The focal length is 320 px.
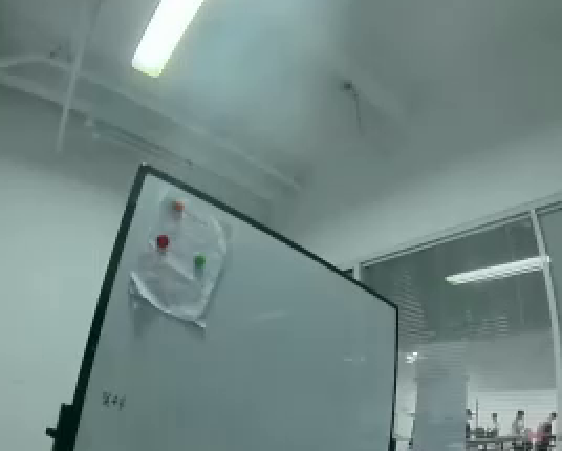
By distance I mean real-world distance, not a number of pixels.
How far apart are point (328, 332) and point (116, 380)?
0.67 metres

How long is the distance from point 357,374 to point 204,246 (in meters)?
0.70

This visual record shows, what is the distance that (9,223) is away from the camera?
6.285ft

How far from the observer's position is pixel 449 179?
2.26 metres

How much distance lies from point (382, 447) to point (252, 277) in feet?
2.79

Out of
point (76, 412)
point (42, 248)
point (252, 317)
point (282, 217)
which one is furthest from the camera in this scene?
point (282, 217)

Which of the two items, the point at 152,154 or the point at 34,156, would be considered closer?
the point at 34,156

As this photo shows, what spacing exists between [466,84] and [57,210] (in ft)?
11.08

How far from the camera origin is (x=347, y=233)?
2.72 m

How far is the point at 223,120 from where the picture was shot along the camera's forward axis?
294.1 cm

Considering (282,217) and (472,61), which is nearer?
(472,61)

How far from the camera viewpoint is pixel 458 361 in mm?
1580

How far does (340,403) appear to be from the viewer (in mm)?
911

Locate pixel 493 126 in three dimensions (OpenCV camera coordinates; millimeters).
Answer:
(1503, -751, 2166)

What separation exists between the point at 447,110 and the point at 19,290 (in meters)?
3.56

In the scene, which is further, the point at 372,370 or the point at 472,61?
the point at 472,61

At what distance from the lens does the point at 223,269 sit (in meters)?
0.77

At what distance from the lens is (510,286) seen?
1667 millimetres

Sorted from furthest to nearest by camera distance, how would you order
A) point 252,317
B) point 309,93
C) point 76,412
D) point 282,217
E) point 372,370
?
point 282,217 → point 309,93 → point 372,370 → point 252,317 → point 76,412

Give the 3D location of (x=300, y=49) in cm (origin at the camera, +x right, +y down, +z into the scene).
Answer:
(17.6, -132.1, 237.6)

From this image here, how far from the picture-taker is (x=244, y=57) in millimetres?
2434

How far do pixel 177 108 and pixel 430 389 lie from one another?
290.6cm

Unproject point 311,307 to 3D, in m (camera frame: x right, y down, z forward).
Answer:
(0.097, 0.245, 0.953)
